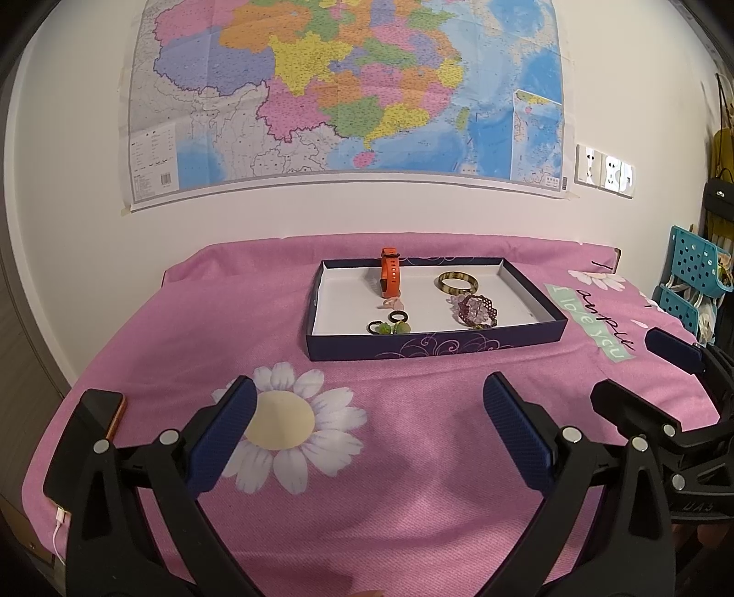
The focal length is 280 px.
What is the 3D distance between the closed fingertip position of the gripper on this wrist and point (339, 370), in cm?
13.9

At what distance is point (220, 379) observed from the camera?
0.789 ft

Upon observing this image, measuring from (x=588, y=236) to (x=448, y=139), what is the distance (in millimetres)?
422

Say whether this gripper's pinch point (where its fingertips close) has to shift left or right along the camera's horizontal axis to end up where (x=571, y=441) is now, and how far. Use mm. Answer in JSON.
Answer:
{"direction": "right", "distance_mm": 57}

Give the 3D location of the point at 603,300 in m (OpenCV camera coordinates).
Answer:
(0.401, 0.006, 0.361)

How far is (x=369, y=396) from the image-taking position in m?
0.23

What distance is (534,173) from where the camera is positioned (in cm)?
45.3

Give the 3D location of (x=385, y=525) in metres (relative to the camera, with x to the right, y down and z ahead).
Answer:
(0.010, 0.141, 0.133)

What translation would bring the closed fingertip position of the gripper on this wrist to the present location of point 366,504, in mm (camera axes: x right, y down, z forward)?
(-1, 99, 17)

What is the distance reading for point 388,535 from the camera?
0.414 feet

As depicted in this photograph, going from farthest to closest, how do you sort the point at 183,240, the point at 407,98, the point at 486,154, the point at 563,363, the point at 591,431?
the point at 183,240 → the point at 486,154 → the point at 407,98 → the point at 563,363 → the point at 591,431

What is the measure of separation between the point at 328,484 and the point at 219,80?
589 millimetres

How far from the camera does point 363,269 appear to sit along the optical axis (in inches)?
16.78

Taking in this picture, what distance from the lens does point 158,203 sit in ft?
1.41

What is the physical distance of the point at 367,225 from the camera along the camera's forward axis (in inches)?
19.40

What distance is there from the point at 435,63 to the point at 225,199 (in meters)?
0.45

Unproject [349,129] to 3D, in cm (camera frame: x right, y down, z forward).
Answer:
(-3.2, -27.5, 40.9)

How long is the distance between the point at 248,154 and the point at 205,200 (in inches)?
4.83

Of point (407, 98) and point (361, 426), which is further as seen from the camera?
point (407, 98)

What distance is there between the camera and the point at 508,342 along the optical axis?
27.9 centimetres

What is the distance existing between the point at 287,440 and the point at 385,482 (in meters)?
0.08

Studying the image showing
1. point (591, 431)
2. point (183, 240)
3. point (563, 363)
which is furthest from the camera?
point (183, 240)

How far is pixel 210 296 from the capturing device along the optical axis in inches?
15.05

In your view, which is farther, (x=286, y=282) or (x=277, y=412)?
(x=286, y=282)

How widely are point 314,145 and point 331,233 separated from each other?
6.32 inches

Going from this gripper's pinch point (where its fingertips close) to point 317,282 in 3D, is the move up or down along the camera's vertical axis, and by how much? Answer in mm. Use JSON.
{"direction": "up", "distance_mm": 53}

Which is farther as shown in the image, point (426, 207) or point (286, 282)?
point (426, 207)
